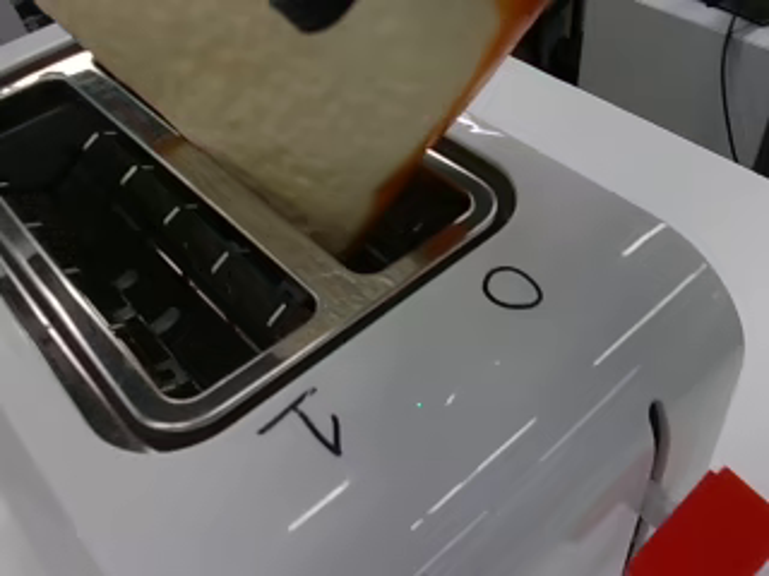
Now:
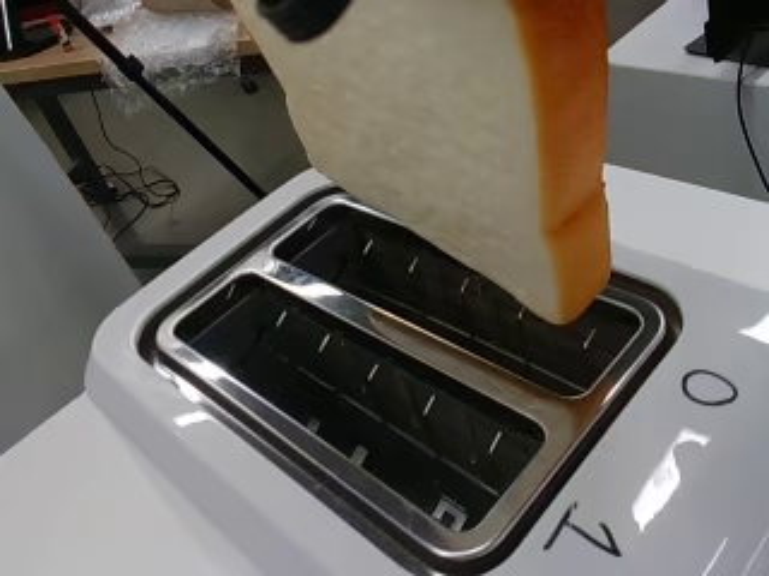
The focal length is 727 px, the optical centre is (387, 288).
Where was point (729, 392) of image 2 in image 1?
[533, 296]
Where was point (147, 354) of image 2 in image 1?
out of view
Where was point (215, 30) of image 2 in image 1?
out of view
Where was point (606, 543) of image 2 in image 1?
[330, 438]
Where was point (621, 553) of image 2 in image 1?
[341, 452]
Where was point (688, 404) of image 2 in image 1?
[483, 302]
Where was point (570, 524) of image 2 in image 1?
[299, 411]
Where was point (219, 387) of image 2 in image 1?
out of view
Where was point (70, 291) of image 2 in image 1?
hidden
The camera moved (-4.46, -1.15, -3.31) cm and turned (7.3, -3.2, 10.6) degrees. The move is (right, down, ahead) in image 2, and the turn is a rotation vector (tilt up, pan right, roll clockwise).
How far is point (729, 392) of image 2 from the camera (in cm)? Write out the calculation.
In image 1: (533, 296)
Lens distortion: small
Without the rotation = (533, 296) rotated by (-7.3, 3.2, -10.6) degrees = (584, 358)
Shift in x = 584 - 729 = -145 px
Pixels from centre = 584 - 387 = 197 px
Depth = (focal length * move right - pixels from centre * move ahead) / shift = (727 * (-4.46) - 197 * (-3.31)) / (-145) = (-3242.42 - (-652.07)) / (-145) = -2590.35 / (-145) = 17.9 cm
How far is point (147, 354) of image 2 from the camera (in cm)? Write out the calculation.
In image 1: out of view, so can't triangulate
Depth ~ 25.5 cm
